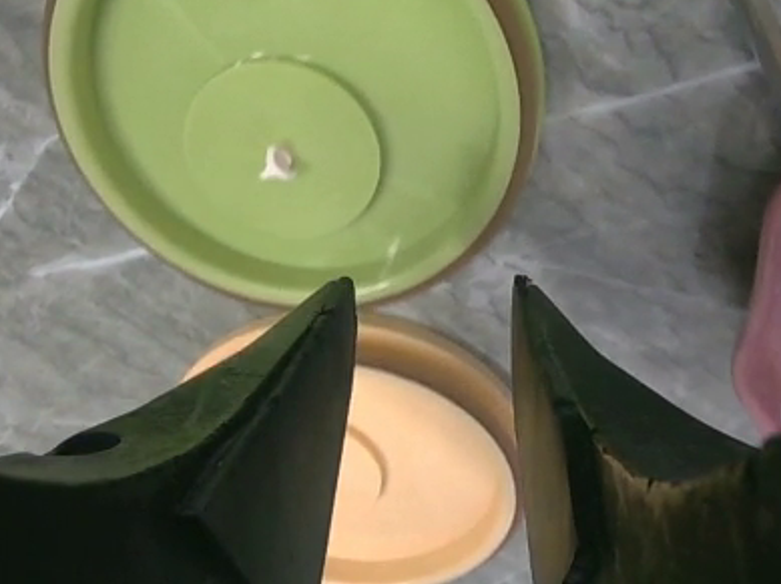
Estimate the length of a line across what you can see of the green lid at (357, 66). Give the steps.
True size ≈ 10.9 cm
Opposite edges: (49, 66), (541, 66)
Size in the image = 541 - 49 = 492 px
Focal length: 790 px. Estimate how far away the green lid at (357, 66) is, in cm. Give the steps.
Distance = focal length * true size / size in the image = 790 * 10.9 / 492 = 17.5 cm
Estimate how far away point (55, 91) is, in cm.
17.6
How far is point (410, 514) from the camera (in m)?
0.250
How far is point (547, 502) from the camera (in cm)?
8.7
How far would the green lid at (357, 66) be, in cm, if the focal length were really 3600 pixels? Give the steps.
Distance = focal length * true size / size in the image = 3600 * 10.9 / 492 = 79.8 cm
